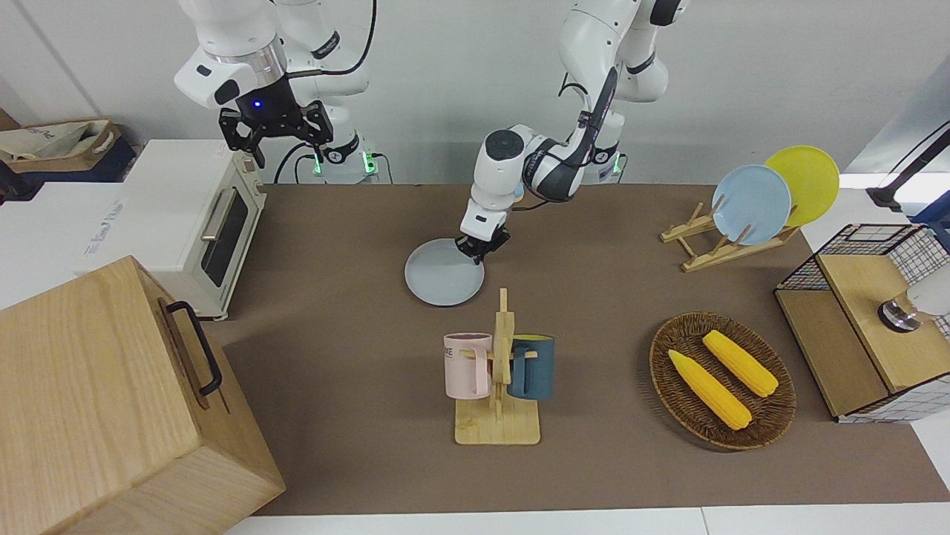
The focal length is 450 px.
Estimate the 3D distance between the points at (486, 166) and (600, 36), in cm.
29.8
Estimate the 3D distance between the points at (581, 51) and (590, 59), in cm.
2.1
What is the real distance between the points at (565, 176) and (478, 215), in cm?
18.1
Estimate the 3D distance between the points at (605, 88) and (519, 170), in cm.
20.8
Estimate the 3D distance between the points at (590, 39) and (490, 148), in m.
0.257
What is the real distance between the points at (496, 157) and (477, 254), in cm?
30.3
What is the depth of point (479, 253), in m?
1.042
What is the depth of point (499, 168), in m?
0.798
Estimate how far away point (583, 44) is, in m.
0.796
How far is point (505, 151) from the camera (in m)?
0.790
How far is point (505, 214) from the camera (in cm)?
90.0
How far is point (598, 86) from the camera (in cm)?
81.0
